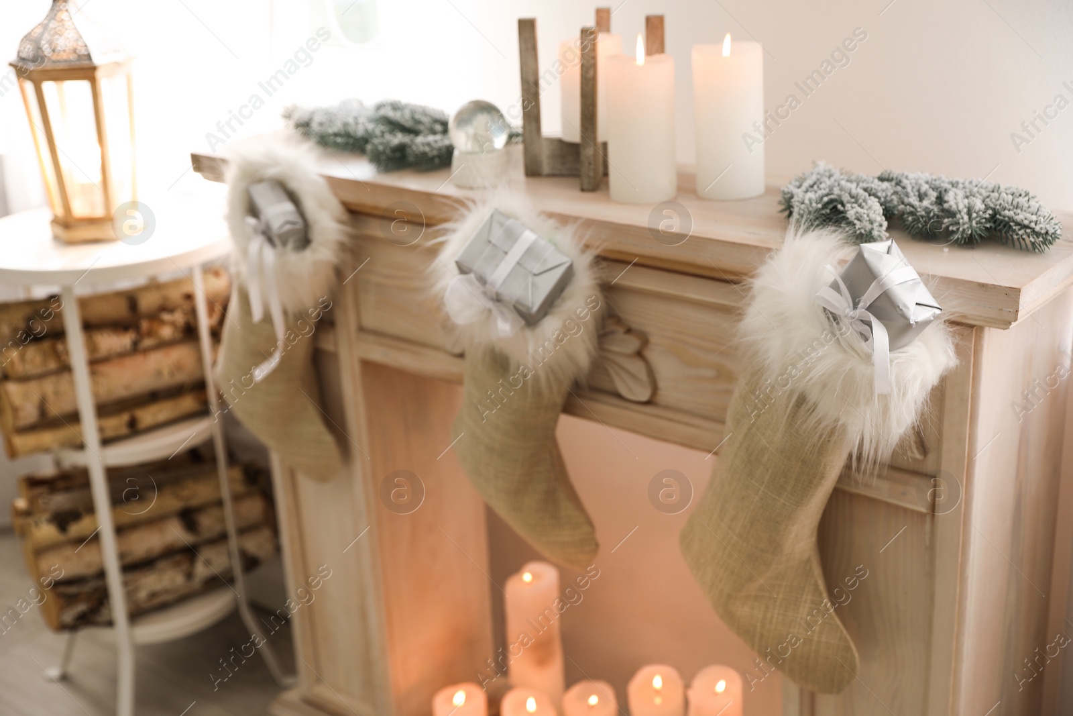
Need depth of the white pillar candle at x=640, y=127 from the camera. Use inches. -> 62.9 in
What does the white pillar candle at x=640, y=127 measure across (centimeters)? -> 6.8 cm
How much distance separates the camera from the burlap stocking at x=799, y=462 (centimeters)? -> 143.6 cm
